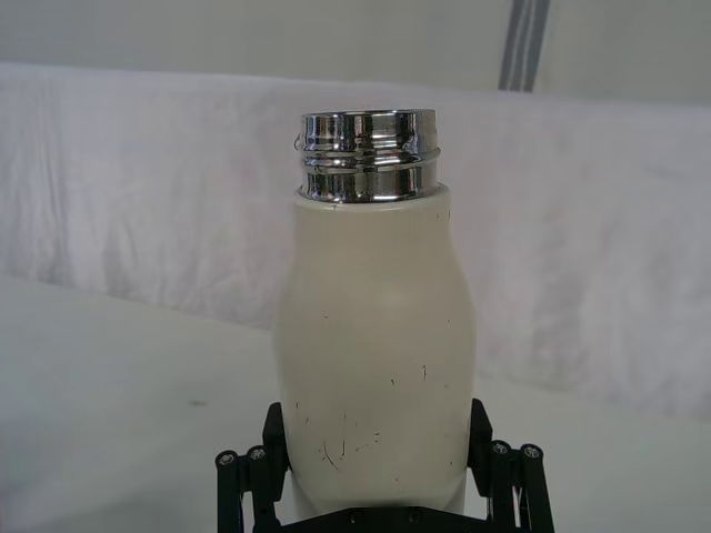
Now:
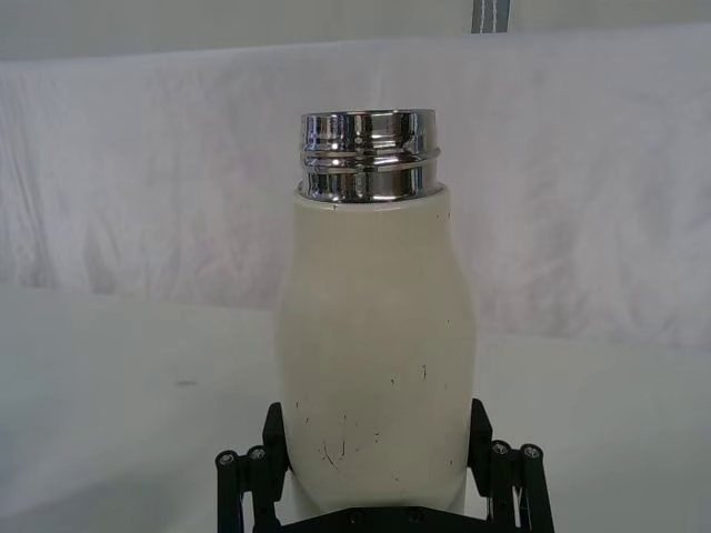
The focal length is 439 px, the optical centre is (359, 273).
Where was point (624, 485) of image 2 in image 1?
out of view
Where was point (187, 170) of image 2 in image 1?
[213, 187]
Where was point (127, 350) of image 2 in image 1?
[139, 361]
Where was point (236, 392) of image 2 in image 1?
[243, 419]
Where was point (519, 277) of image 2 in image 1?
[525, 327]
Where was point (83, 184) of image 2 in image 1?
[110, 189]
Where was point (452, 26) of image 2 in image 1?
[483, 71]
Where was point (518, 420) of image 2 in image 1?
hidden
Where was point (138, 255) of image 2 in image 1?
[155, 263]
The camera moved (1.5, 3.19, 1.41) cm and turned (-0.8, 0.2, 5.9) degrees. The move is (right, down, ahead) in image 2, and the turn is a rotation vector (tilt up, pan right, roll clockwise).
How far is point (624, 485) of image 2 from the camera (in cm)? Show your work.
Same point in image 1: out of view, so can't triangulate
Depth by eye ≈ 27.3 cm
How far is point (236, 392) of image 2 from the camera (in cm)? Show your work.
Same point in image 1: (243, 419)
Lens distortion: small
With the camera's turn undone = (243, 419) rotated by (0.8, -0.2, -5.9) degrees = (257, 424)
Shift in y = 424 - 392 = 32 px
Pixels from centre = 424 - 273 = 151 px
Depth = (focal length × move down - pixels from centre × move ahead) / shift = (439 × 3.19 - 151 × 1.41) / 32 = (1400.41 - 212.91) / 32 = 1187.5 / 32 = 37.1 cm
